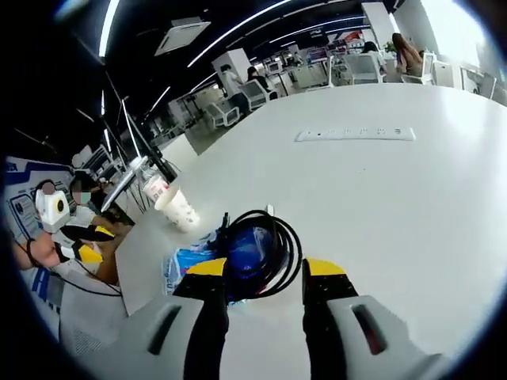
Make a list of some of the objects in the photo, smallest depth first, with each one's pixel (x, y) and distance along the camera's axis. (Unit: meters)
blue plastic packet: [174, 267], 0.181 m
blue plastic packet: [249, 248], 0.182 m
white paper cup: [172, 203], 0.261 m
white paper cup: [156, 185], 0.298 m
white power strip: [320, 134], 0.379 m
white office chair: [330, 60], 1.291 m
white office chair: [364, 68], 1.470 m
computer monitor: [316, 55], 2.255 m
white office chair: [257, 96], 2.596 m
white office chair: [224, 116], 2.754 m
computer monitor: [274, 67], 2.863 m

